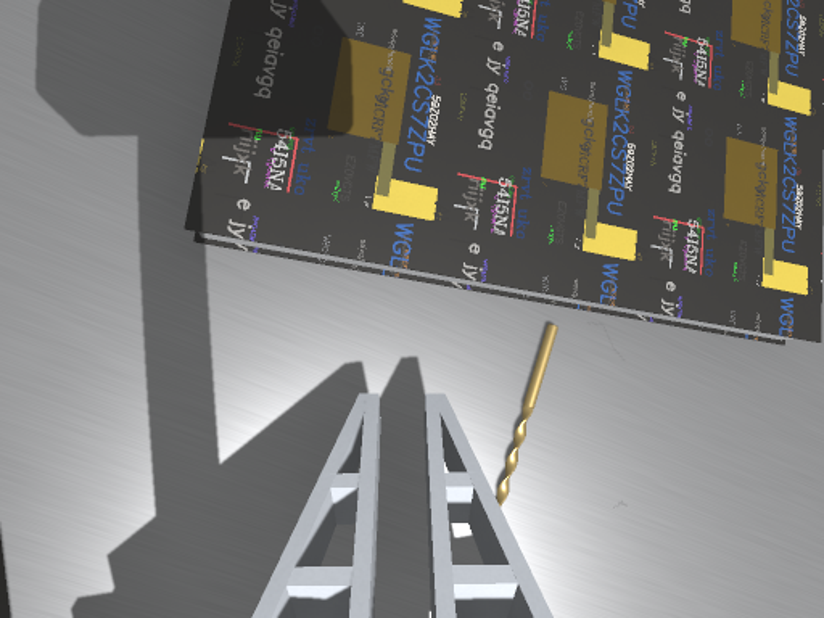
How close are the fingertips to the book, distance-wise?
Roughly 8.6 centimetres.
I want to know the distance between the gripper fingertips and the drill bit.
It measures 4.4 centimetres.
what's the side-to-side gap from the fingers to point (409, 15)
Looks like 0.3 centimetres right.
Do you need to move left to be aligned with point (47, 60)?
Yes
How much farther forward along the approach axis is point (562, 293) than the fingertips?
Still 3.2 centimetres.
